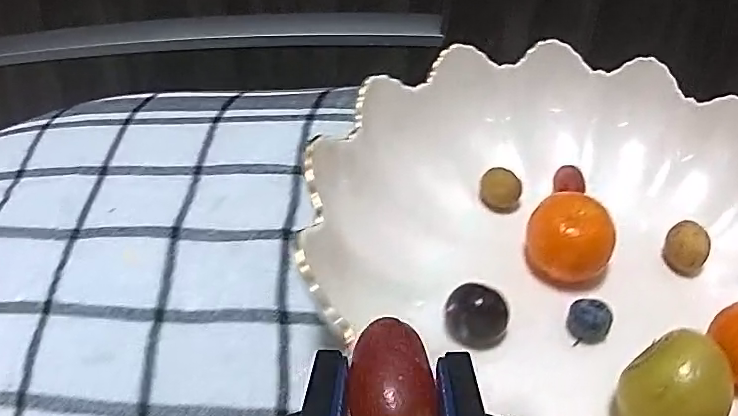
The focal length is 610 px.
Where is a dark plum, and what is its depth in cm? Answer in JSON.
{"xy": [476, 312], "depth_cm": 26.1}
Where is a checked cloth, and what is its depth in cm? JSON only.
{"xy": [49, 285], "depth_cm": 28.3}
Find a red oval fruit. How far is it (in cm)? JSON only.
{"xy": [392, 402], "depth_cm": 10.9}
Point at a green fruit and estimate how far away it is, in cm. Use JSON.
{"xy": [676, 402], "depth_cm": 20.7}
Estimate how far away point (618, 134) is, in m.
0.355
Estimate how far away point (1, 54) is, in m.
0.604
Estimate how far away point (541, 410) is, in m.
0.246
